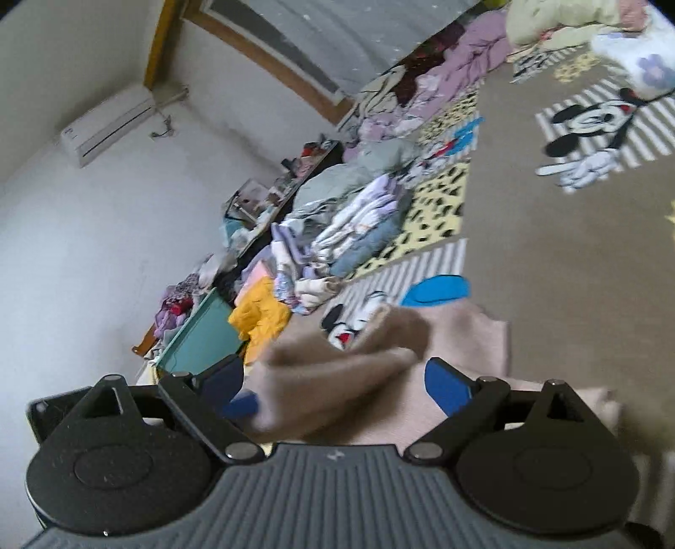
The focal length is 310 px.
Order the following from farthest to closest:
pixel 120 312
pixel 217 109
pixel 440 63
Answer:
pixel 217 109 > pixel 120 312 > pixel 440 63

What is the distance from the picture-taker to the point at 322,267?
0.725 m

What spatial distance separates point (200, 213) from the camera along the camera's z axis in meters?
2.018

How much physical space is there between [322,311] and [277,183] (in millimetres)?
1795

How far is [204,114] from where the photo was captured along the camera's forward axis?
222.6 cm

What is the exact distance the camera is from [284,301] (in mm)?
775

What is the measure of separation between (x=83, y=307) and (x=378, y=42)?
2262 millimetres

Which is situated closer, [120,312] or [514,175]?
[514,175]

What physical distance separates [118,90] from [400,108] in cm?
215.0

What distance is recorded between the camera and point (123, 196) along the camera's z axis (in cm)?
172.1

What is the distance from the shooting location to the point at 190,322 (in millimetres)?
1389

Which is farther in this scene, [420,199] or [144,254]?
[144,254]

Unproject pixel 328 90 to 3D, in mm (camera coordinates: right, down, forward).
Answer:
(-43, -1292, 1804)

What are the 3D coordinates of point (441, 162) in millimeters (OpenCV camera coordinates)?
(256, -292, 681)

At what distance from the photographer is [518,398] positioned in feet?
0.249

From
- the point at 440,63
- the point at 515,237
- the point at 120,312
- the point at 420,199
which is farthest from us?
the point at 120,312

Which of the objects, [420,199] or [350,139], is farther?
[350,139]

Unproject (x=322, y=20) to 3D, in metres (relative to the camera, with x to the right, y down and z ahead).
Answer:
(-0.065, -1.488, 1.305)

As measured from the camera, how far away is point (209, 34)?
1593 mm

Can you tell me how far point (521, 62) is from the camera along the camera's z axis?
0.692 metres

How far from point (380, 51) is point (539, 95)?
4.130 feet

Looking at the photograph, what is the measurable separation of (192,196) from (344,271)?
1.773 meters

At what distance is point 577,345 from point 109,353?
2003mm
